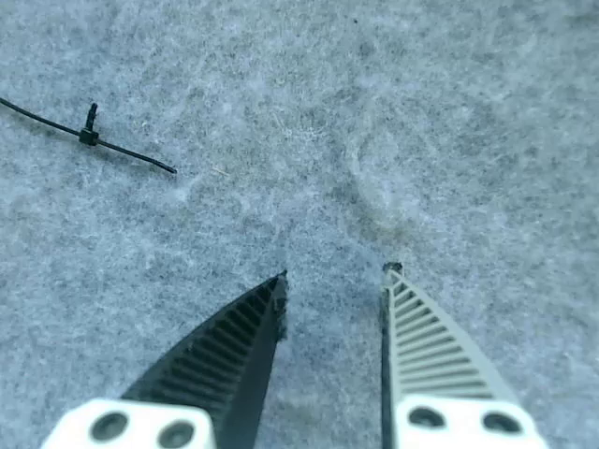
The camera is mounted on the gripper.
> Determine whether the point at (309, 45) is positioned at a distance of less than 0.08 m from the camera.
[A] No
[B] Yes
[A]
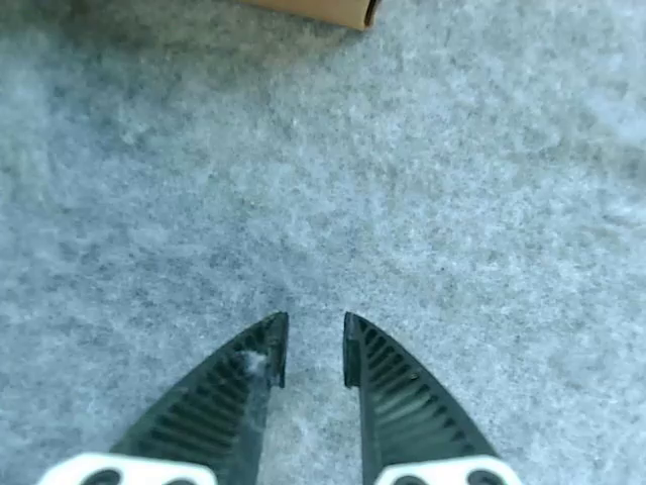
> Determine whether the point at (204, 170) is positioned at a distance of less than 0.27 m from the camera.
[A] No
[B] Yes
[B]
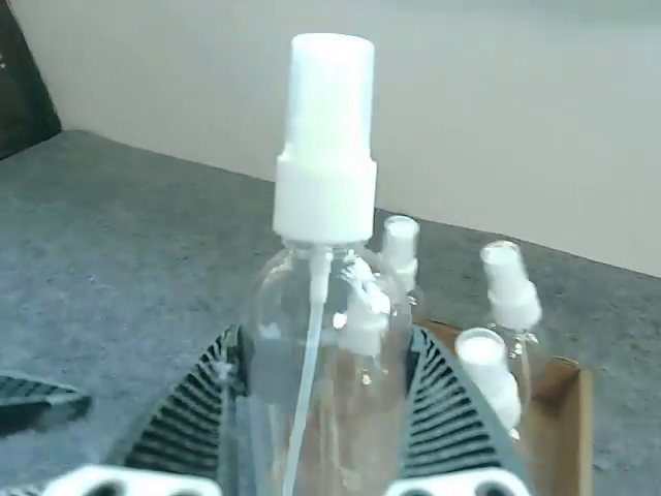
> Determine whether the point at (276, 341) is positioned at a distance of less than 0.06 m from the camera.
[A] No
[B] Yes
[A]
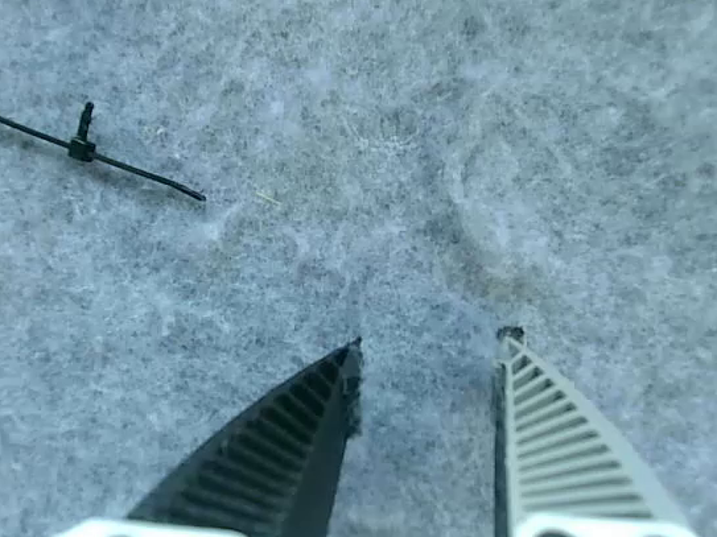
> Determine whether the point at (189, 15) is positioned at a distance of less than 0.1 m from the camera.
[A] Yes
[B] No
[B]
